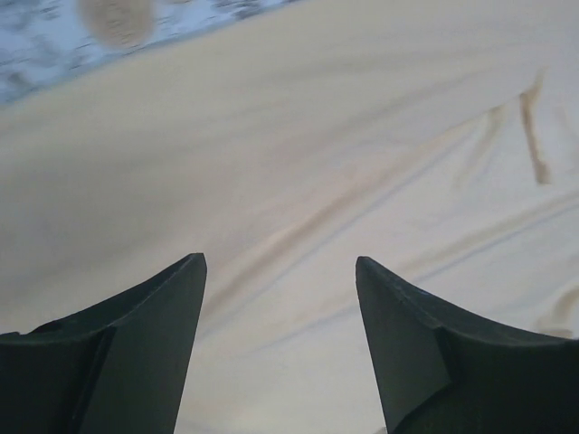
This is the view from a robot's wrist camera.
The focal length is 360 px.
The distance from the camera to the cloth at 288,144 comes out to twenty-five centimetres.
